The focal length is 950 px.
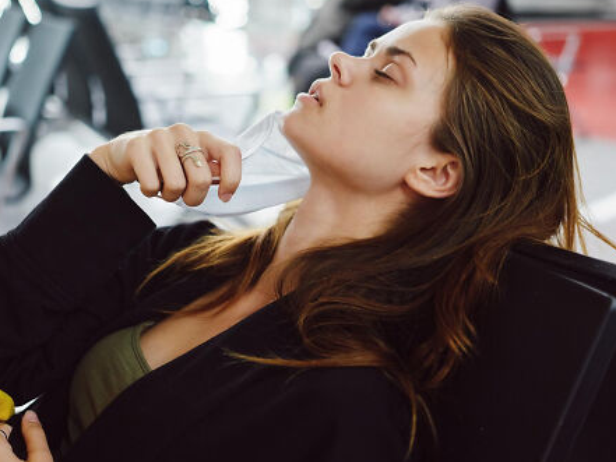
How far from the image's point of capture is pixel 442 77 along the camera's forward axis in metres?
1.15

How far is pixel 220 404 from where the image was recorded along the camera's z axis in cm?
104

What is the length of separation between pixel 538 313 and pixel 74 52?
11.5ft

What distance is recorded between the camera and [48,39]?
3.27 metres

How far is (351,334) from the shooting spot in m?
1.06

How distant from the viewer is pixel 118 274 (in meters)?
1.39

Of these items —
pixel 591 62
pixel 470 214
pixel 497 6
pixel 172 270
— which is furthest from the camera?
pixel 591 62

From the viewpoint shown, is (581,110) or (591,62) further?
(591,62)

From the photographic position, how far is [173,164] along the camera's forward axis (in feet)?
3.90

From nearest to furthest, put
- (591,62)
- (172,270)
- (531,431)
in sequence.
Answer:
(531,431) → (172,270) → (591,62)

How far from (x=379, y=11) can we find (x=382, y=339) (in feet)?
13.6

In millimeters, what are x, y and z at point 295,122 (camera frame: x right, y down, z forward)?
(-16, -137, 1188)

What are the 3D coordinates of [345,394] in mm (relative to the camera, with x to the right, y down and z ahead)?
(38, 167, 988)

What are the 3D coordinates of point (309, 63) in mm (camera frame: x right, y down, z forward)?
(7, -857, 4840)

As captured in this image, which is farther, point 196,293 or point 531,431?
point 196,293

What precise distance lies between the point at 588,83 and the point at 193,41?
514 cm

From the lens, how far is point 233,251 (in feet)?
4.39

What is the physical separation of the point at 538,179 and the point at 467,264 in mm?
136

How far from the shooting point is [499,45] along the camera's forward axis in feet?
3.74

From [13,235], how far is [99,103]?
311cm

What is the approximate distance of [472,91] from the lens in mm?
1130

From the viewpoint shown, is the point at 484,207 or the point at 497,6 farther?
the point at 497,6

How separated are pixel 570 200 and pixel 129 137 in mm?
552
